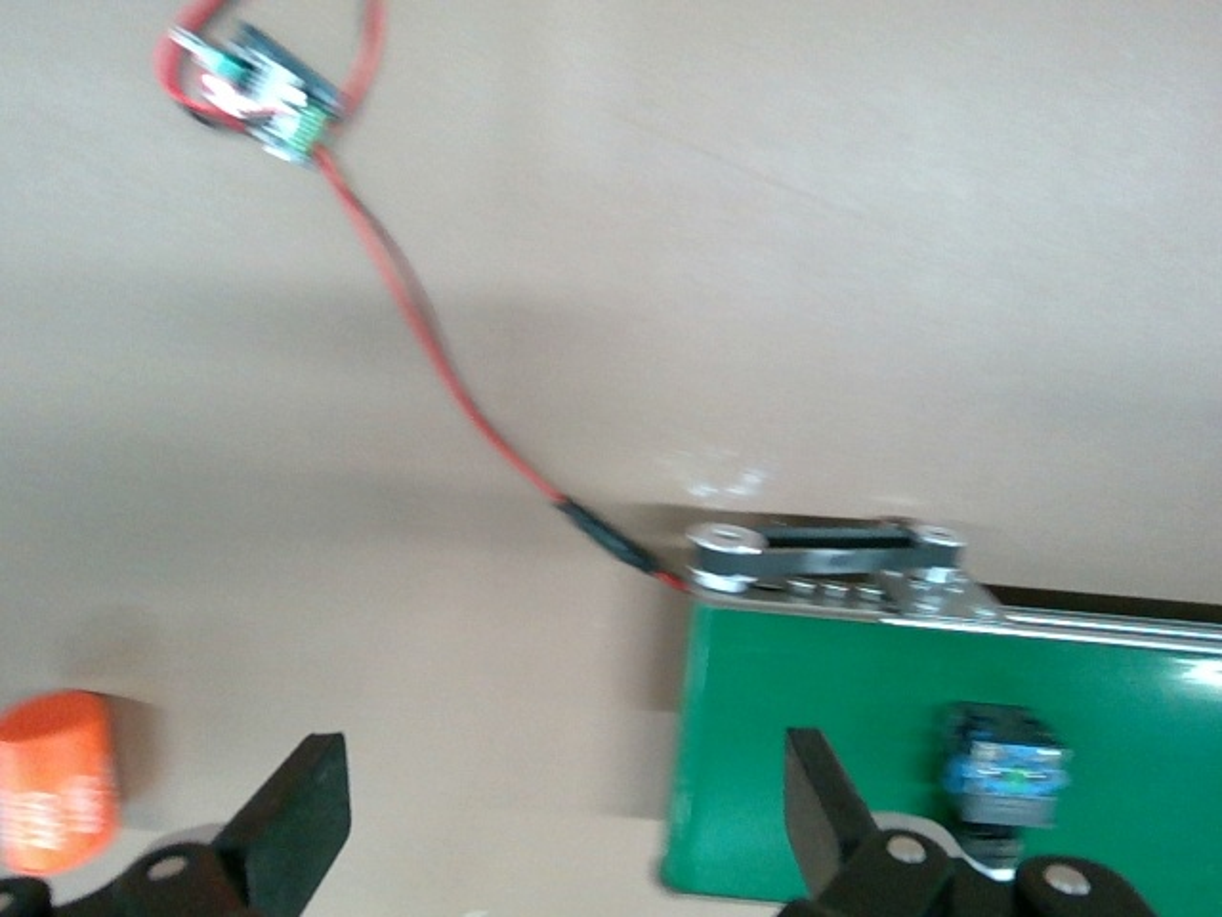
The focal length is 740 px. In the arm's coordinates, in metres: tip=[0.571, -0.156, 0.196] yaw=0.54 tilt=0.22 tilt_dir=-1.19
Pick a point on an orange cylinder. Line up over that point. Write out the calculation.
Orange cylinder: at (62, 780)
Where the gripper would land: (609, 468)
Offset right in the image ≈ -0.282 m
Offset up in the image ≈ -0.154 m
Image right, in the arm's axes = (cos(yaw), sin(yaw)) = (cos(0.54), sin(0.54)) = (0.858, 0.514)
Image up, in the arm's axes = (-sin(yaw), cos(yaw)) = (-0.514, 0.858)
Move = offset right * image right + offset up * image up = -0.282 * (0.858, 0.514) + (-0.154) * (-0.514, 0.858) = (-0.163, -0.277) m
Target = tip + move = (0.571, -0.156) + (-0.163, -0.277) = (0.408, -0.433) m
Distance to move = sqrt((-0.163)^2 + (-0.277)^2) = 0.321 m
Already lined up (within 0.02 m)? 0.321 >= 0.02, so no
